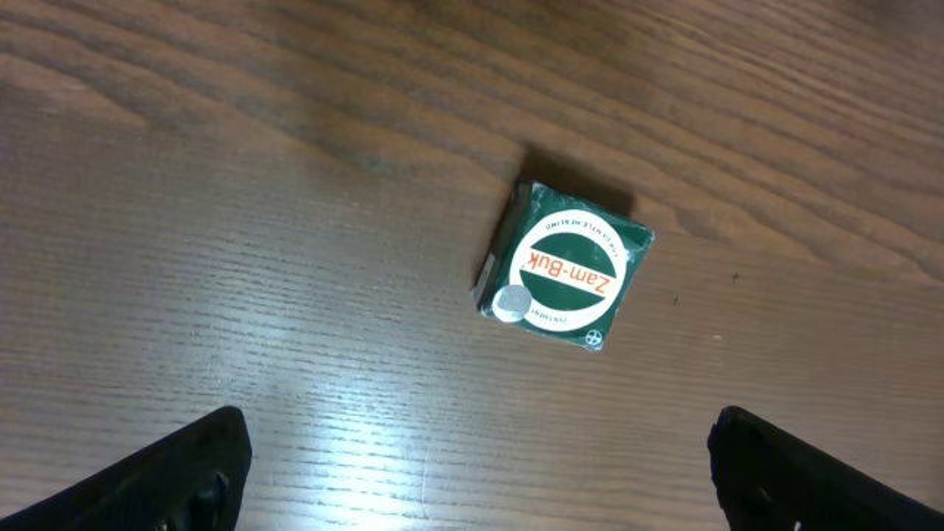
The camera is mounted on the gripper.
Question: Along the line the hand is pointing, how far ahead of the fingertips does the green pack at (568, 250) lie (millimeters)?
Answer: 121 millimeters.

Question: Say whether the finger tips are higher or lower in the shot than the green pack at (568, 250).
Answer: Lower.

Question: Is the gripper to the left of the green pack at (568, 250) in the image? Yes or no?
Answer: Yes.

